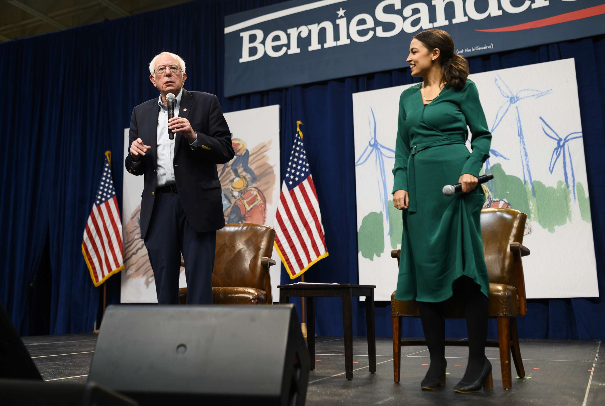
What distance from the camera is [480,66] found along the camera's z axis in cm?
466

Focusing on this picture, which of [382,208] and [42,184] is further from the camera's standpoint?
[42,184]

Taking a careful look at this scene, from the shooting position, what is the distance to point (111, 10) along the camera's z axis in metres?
6.85

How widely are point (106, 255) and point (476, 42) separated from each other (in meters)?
4.09

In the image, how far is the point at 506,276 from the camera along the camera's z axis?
2324mm

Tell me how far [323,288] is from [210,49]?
409 cm

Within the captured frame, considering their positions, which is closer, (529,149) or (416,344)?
(416,344)

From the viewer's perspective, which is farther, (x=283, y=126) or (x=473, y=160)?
(x=283, y=126)

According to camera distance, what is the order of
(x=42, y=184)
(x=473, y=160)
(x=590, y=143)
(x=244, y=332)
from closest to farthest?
(x=244, y=332) → (x=473, y=160) → (x=590, y=143) → (x=42, y=184)

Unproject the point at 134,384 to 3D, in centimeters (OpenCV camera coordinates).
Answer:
(-33, 35, 106)

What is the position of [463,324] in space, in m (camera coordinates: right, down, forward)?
(1.31, 0.99, 4.45)

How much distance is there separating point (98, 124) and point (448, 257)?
529 cm

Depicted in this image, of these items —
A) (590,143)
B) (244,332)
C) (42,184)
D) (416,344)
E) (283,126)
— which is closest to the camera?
(244,332)

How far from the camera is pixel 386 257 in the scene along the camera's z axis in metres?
4.64

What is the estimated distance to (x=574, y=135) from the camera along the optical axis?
13.8ft

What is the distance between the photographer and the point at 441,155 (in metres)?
1.99

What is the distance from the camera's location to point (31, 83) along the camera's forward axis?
6.68 m

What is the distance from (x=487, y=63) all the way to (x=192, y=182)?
11.3 feet

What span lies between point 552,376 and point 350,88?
341 centimetres

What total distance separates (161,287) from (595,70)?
3837 mm

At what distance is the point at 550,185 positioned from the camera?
167 inches

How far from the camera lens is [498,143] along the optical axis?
14.6 feet

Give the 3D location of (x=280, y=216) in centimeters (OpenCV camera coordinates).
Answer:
(-19, 12, 485)
